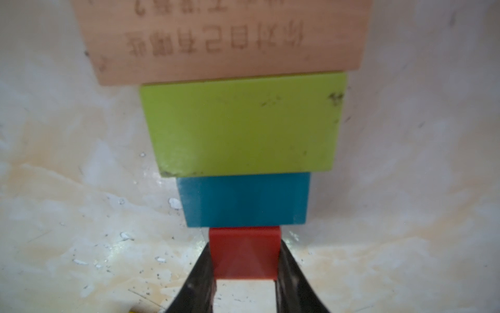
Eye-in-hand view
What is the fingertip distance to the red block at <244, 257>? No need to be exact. Close to 0.02 m.
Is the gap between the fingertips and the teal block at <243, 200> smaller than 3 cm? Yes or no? No
